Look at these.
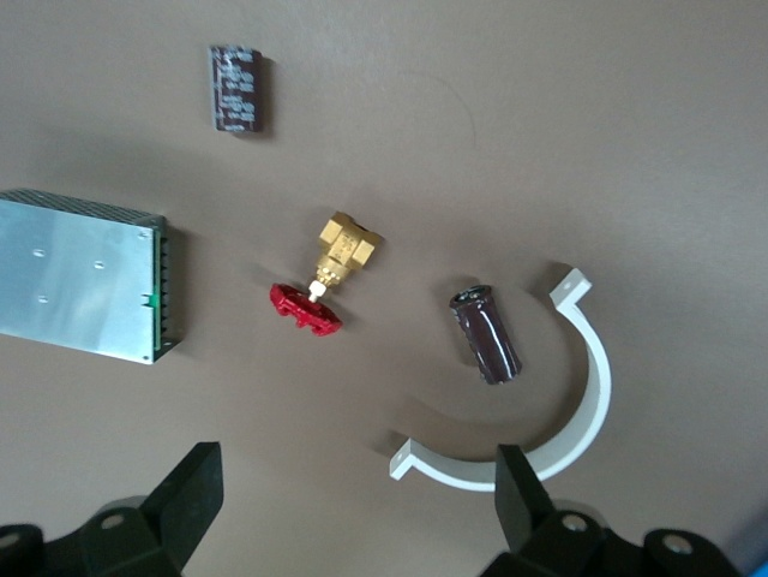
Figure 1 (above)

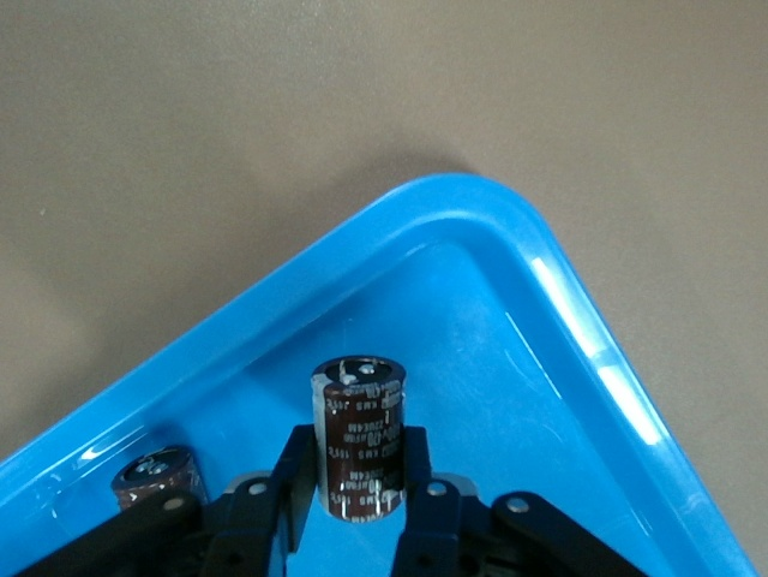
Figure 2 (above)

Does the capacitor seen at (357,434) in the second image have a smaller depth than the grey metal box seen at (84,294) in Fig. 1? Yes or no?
yes
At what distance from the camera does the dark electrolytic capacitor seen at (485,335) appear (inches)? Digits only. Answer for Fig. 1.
11.9
